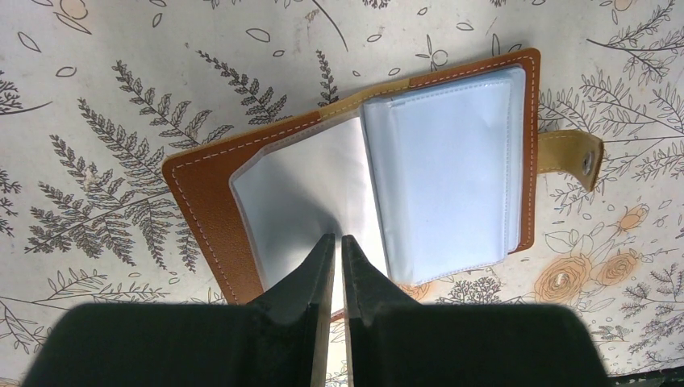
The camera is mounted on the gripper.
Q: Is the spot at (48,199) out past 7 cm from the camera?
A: yes
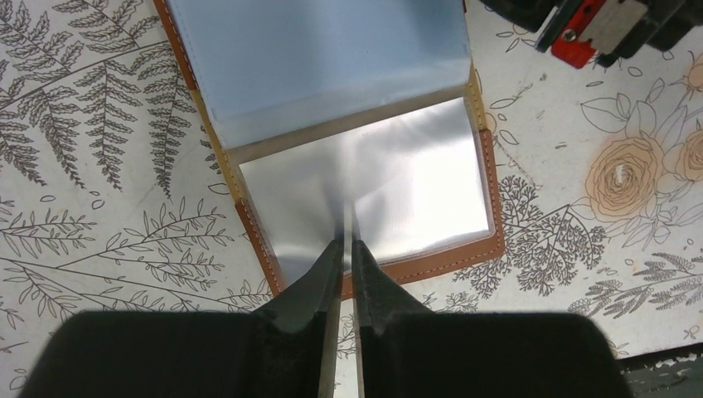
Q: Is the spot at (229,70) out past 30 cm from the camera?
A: no
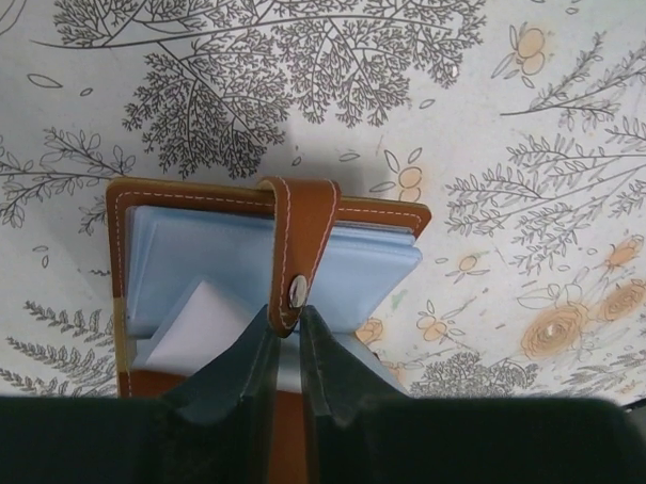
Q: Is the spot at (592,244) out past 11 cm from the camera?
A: yes
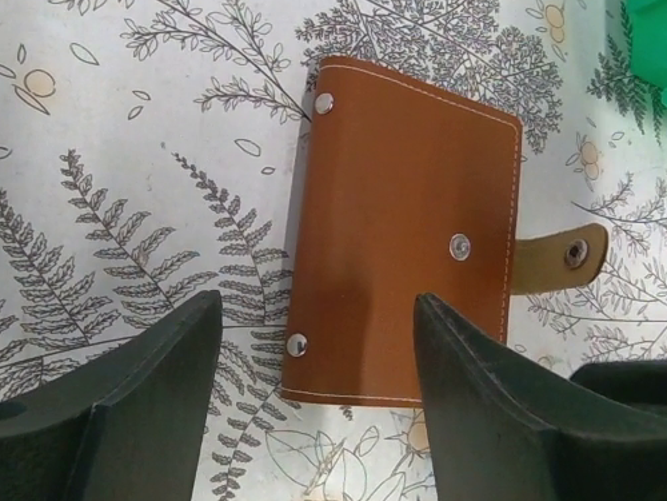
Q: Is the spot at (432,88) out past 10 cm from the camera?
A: yes
